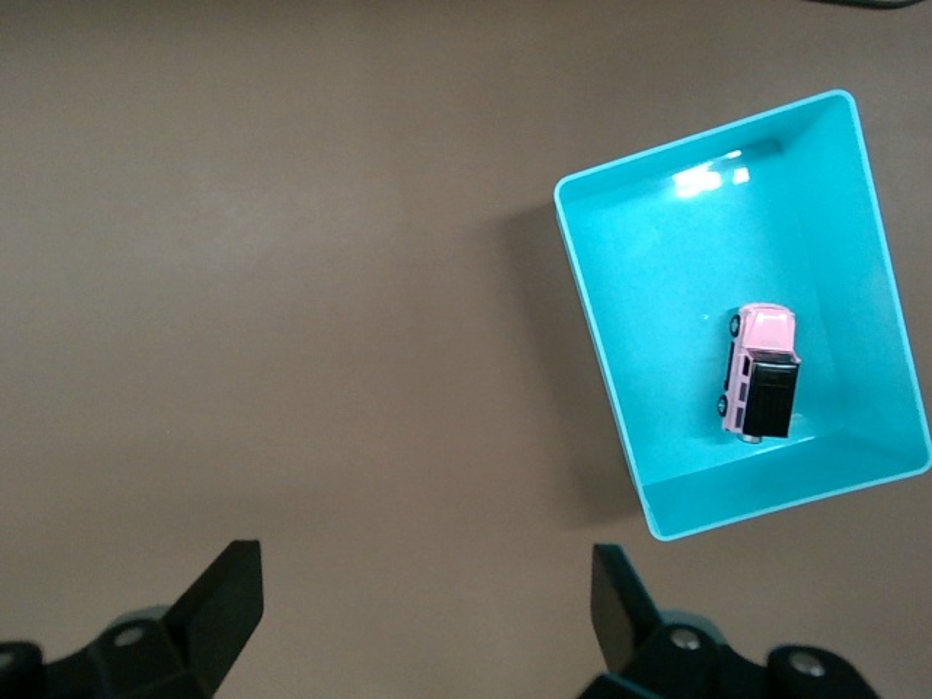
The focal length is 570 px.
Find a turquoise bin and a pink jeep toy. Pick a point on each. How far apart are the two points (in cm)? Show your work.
Turquoise bin: at (752, 210), depth ≈ 54.1 cm
Pink jeep toy: at (755, 407), depth ≈ 51.5 cm
Offset across the image ≈ 18.8 cm
Depth offset = 54.1 - 51.5 = 2.6 cm
Straight-line distance = sqrt(offset across the image^2 + depth offset^2) = sqrt(18.8^2 + 2.6^2) = 19.0 cm
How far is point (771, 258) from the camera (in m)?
0.546
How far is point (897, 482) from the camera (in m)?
0.565
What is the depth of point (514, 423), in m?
0.581
